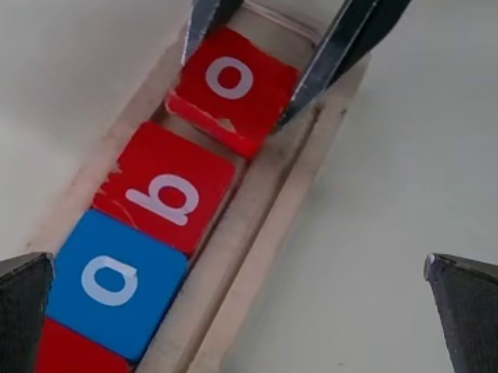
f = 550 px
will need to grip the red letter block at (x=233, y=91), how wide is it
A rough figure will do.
3 centimetres
